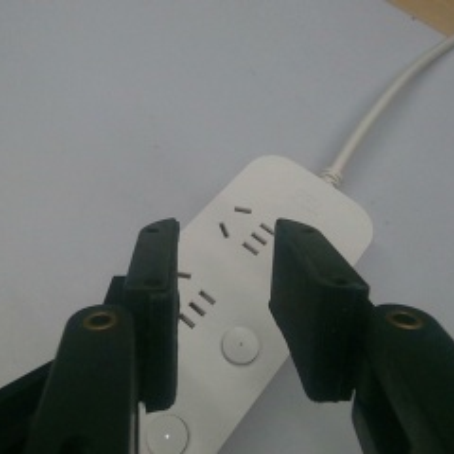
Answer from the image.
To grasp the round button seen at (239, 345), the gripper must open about 1.4 centimeters.
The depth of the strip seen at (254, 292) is 16.8 centimeters.
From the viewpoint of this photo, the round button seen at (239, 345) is 15.6 centimeters away.
